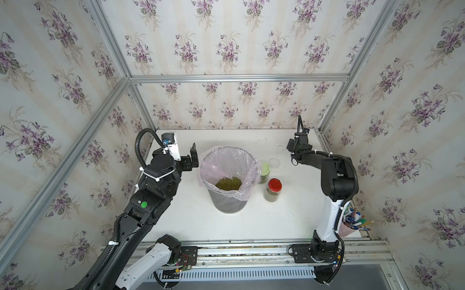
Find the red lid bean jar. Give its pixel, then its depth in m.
(274, 184), 0.826 m
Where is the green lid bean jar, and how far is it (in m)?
(266, 168), 0.913 m
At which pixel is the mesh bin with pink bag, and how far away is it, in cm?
(234, 178), 94.3 cm
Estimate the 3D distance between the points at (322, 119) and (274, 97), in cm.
39.8
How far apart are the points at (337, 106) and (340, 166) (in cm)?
65.0
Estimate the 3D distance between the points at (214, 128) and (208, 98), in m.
0.25
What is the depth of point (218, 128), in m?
1.27
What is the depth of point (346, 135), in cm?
104.3
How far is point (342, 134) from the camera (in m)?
1.08
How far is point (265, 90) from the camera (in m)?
1.07
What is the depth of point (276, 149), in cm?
113.1
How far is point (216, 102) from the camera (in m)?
1.12
